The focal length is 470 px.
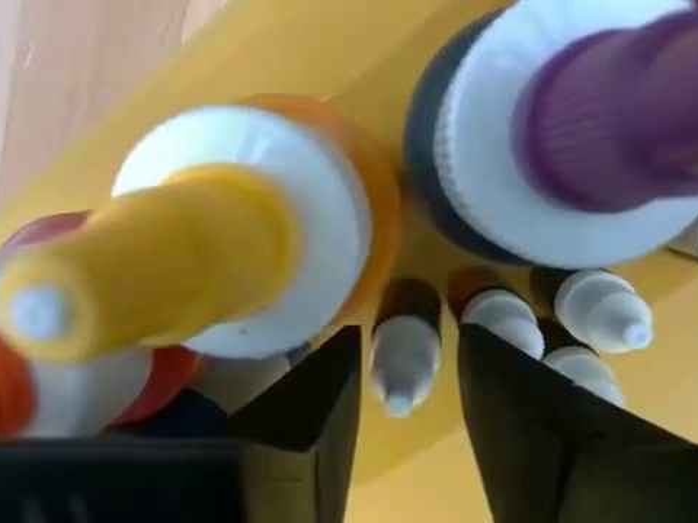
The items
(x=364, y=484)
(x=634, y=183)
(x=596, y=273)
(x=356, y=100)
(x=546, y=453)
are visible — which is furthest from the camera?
(x=364, y=484)

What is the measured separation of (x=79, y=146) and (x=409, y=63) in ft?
0.346

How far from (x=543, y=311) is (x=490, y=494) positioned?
70 mm

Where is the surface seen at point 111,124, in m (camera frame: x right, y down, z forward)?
(-0.073, -0.042, 0.148)

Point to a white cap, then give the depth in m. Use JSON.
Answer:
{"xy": [406, 361], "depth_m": 0.102}

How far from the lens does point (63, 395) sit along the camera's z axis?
5.5 cm

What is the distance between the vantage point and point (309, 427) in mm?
60

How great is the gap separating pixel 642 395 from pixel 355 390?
114 mm

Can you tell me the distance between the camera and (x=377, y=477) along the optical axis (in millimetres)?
161

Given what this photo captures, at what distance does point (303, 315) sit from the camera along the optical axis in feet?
0.171

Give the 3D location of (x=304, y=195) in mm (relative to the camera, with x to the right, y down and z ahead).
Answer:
(-5, -7, 49)

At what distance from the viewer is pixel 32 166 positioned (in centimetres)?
15.4

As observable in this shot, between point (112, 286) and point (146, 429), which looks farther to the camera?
point (146, 429)

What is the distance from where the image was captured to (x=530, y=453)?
0.222ft

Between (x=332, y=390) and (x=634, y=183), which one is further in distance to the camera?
(x=332, y=390)

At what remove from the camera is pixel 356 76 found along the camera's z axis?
0.138 metres

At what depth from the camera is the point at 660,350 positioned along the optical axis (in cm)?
14.2

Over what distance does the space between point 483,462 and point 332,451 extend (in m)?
0.036
